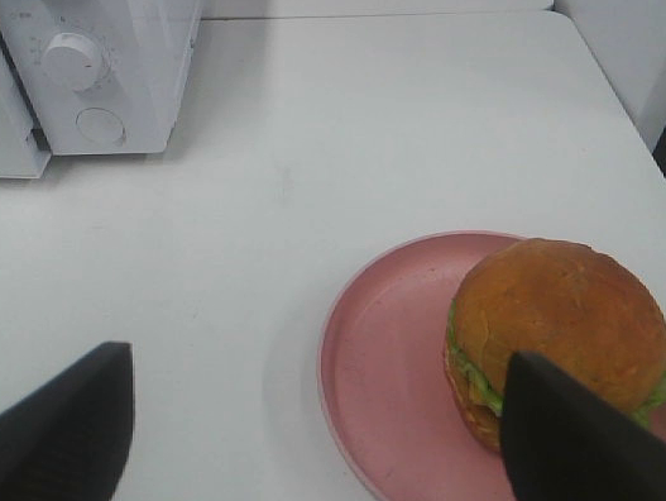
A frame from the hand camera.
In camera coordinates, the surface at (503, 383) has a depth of 12 in.
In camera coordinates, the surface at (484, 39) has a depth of 25 in.
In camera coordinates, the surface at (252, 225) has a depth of 19 in.
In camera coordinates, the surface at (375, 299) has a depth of 15 in.
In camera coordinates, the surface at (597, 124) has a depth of 21 in.
